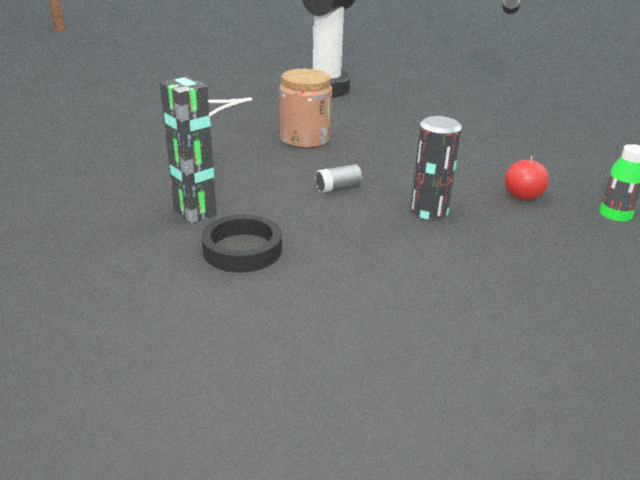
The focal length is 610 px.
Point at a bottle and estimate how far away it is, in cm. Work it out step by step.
Position in the image: (623, 186)
Edges: (614, 219), (637, 145)
Apparent size = √((637 - 614)² + (219 - 145)²) = 77 px
Actual size ≈ 10.6 cm
Distance from the camera = focal length × actual size / apparent size = 610 × 10.6 / 77 = 84.0 cm
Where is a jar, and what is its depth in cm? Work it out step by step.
Position in the image: (305, 108)
Edges: (306, 69), (306, 148)
Apparent size = 148 - 69 = 79 px
Actual size ≈ 13.1 cm
Distance from the camera = focal length × actual size / apparent size = 610 × 13.1 / 79 = 101.2 cm
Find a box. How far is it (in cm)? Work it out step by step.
Position in the image: (189, 148)
Edges: (182, 78), (198, 221)
Apparent size = √((198 - 182)² + (221 - 78)²) = 144 px
Actual size ≈ 18.6 cm
Distance from the camera = focal length × actual size / apparent size = 610 × 18.6 / 144 = 78.8 cm
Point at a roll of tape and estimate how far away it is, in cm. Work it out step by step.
Position in the image: (245, 257)
Edges: (202, 243), (281, 243)
Apparent size = 281 - 202 = 79 px
Actual size ≈ 9.4 cm
Distance from the camera = focal length × actual size / apparent size = 610 × 9.4 / 79 = 72.6 cm
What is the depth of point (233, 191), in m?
0.899
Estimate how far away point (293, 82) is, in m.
0.983
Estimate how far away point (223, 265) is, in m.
0.720
